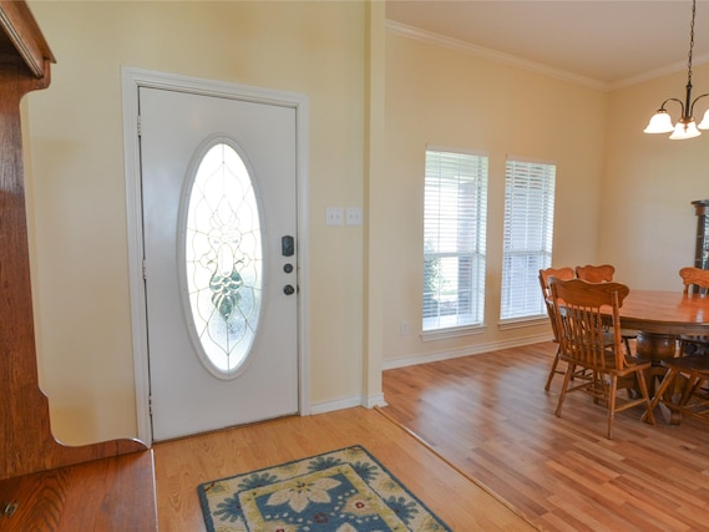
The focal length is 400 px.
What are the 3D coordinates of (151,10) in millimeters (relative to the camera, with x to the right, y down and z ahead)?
(-1119, -1406, 2191)

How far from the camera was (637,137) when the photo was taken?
190 inches

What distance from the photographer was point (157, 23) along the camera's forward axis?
2.21 metres

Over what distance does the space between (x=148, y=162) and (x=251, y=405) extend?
163cm

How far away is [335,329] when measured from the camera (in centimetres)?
289

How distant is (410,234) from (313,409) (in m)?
1.88

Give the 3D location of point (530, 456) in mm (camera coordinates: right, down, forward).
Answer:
(1012, 1101, 2358)

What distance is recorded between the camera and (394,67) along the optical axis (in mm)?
3671

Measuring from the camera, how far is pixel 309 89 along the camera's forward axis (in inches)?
105

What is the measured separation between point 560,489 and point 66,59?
10.9ft

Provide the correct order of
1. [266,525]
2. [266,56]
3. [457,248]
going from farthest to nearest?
[457,248] > [266,56] > [266,525]

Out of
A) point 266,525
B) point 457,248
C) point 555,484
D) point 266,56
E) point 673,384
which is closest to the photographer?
point 266,525

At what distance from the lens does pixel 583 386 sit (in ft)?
9.84

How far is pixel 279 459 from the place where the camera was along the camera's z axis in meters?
2.27

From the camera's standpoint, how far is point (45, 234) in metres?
2.04

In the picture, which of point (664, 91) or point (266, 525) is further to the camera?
point (664, 91)

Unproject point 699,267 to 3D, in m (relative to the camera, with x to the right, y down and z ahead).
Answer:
(3.43, 0.01, 4.11)

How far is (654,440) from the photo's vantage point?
8.40 feet

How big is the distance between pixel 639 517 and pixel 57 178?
324cm

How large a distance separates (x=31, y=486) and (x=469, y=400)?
109 inches

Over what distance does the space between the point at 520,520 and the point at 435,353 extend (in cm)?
233

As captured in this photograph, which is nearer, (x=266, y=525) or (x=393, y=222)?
(x=266, y=525)
